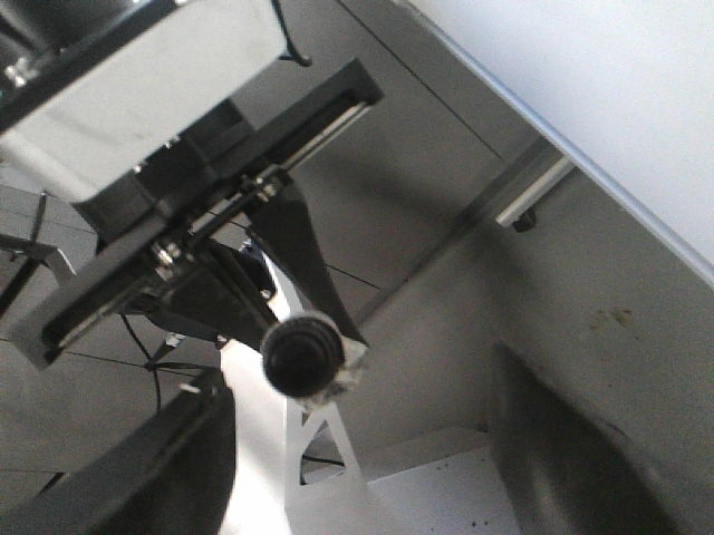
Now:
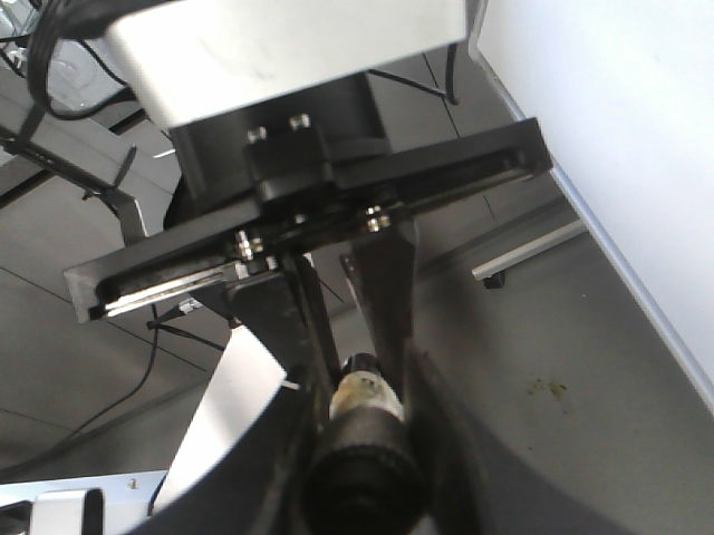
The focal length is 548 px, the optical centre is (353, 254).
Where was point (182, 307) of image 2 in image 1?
[169, 341]
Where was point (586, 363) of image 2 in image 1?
[644, 279]
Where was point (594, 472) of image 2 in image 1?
[682, 391]
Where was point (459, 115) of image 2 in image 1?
[422, 64]
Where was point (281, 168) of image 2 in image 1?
moved
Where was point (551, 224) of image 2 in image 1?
hidden
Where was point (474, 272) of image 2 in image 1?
[499, 219]
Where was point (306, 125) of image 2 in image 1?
moved
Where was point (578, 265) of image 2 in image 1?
hidden
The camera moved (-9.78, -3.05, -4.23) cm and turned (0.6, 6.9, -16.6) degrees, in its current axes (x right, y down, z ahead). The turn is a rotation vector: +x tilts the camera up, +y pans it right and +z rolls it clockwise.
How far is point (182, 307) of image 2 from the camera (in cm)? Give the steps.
Same point in image 1: (169, 341)
Lens distortion: small
With the camera's turn undone = (169, 341) rotated by (-0.6, -6.9, 16.6) degrees = (73, 282)
Disparity in x = 73 - 182 = -109 px
Pixels from centre = 73 - 353 = -280 px
Depth = (focal length · move right - pixels from centre · move ahead) / disparity = (548 · (-9.78) - (-280) · (-4.23)) / (-109) = (-5359.44 - 1184.4) / (-109) = -6543.84 / (-109) = 60.0 cm
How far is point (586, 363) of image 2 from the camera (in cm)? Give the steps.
Same point in image 1: (644, 279)
Lens distortion: small
With the camera's turn undone = (644, 279) rotated by (-0.6, -6.9, 16.6) degrees = (547, 352)
Disparity in x = 547 - 586 = -39 px
Pixels from centre = 547 - 353 = 194 px
Depth = (focal length · move right - pixels from centre · move ahead) / disparity = (548 · (-9.78) - 194 · (-4.23)) / (-39) = (-5359.44 - (-820.62)) / (-39) = -4538.82 / (-39) = 116.4 cm
